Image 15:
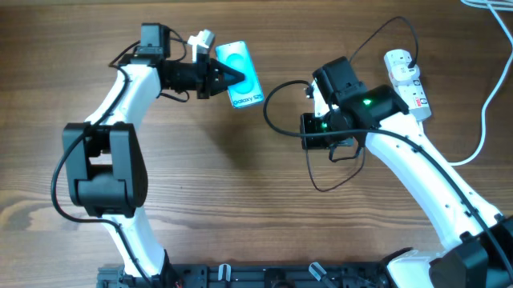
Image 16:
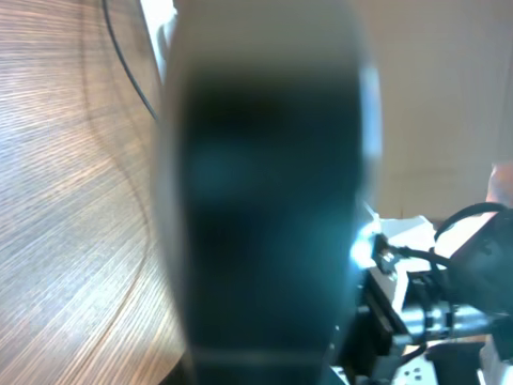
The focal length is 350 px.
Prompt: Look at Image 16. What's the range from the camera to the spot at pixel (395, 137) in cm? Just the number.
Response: 90.5

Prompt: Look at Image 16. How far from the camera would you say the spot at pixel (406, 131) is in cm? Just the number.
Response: 89.3

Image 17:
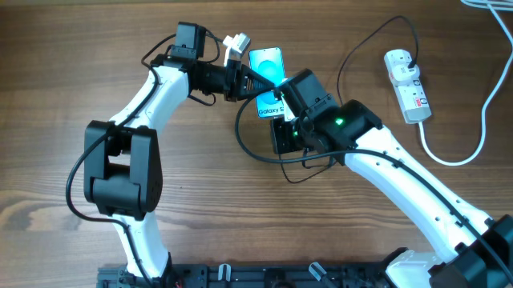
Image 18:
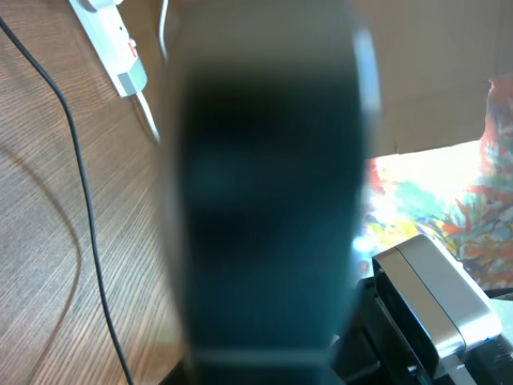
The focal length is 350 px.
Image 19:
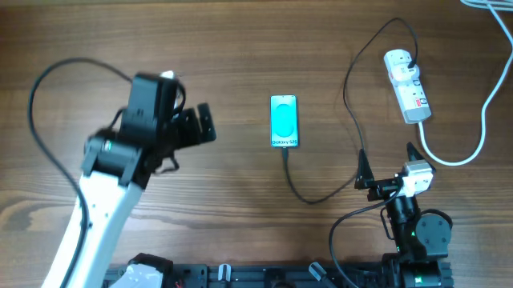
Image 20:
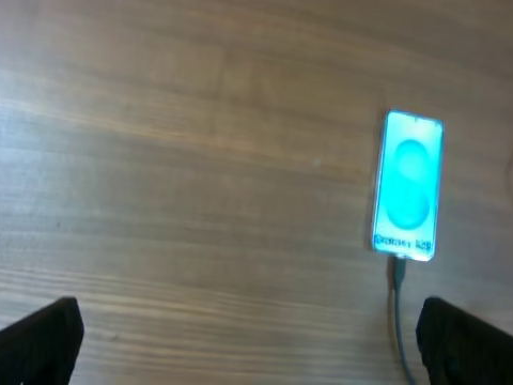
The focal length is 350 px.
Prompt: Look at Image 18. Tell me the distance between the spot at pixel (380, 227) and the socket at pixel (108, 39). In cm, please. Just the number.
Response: 257.7

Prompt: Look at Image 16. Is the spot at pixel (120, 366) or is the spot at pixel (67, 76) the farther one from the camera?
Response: spot at pixel (120, 366)

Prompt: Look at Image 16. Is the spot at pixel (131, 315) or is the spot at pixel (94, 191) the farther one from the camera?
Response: spot at pixel (131, 315)

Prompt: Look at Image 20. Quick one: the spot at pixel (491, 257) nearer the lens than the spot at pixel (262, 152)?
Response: No.

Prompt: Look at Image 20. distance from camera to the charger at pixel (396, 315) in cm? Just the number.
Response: 34.9

